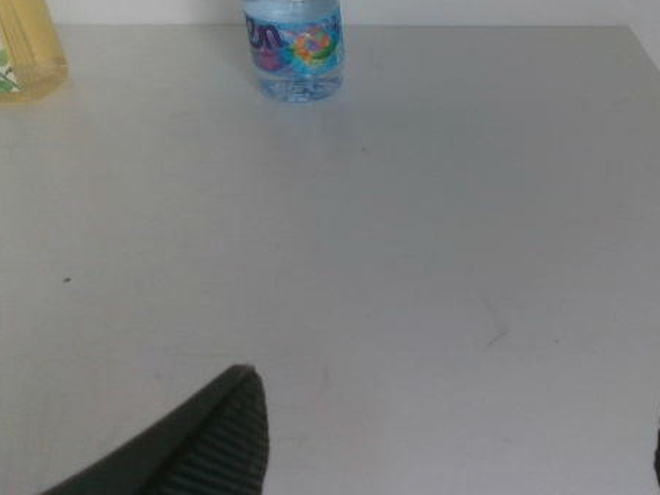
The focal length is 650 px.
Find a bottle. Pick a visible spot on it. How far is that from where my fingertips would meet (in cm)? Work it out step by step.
Where the fingertips would meet: at (462, 414), depth: about 11.9 cm
Bottle: at (291, 0), depth: about 43.6 cm
Ahead = object depth - fingertip depth = 43.6 - 11.9 = 31.7 cm
Right of the fingertips: about -9.4 cm
Down from the fingertips: about -18.9 cm
Straight-line distance = sqrt(ahead^2 + right^2 + down^2) = sqrt(31.7^2 + (-9.4)^2 + (-18.9)^2) = 38.1 cm
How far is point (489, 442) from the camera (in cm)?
25.5
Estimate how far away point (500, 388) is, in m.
0.276
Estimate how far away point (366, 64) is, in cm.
54.0
